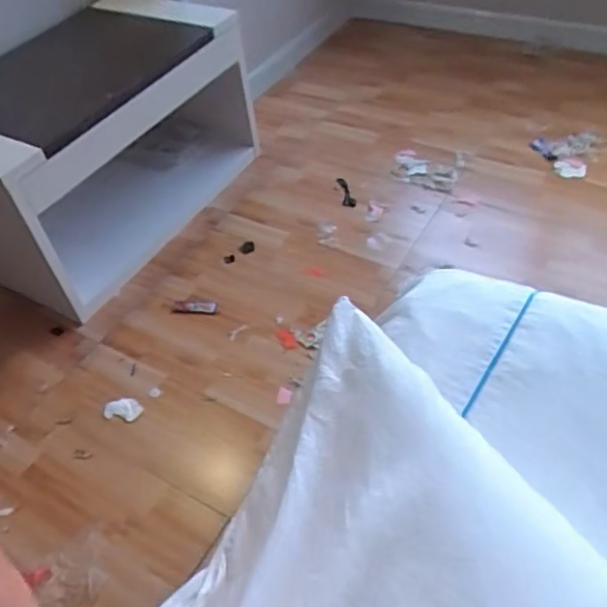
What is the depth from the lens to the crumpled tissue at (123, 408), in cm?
143.8
